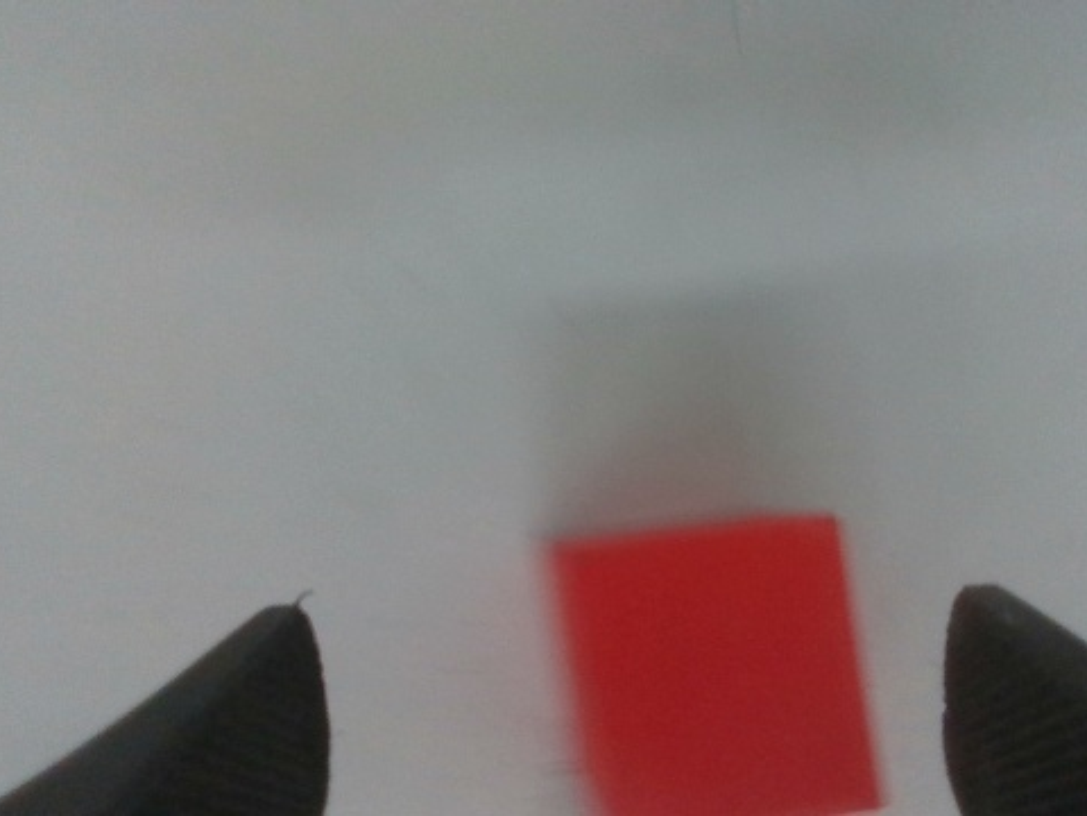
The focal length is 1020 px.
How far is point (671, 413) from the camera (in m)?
0.217
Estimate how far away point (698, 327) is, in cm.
21.9
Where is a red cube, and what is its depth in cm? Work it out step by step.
Pixel: (709, 638)
Edges: (575, 695), (855, 654)
Size in the image = √((855 − 575)² + (695 − 654)²) = 283 px
Real size ≈ 4.8 cm
Distance from the camera = focal length × real size / size in the image = 1020 × 4.8 / 283 = 17.3 cm
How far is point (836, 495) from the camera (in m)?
0.220
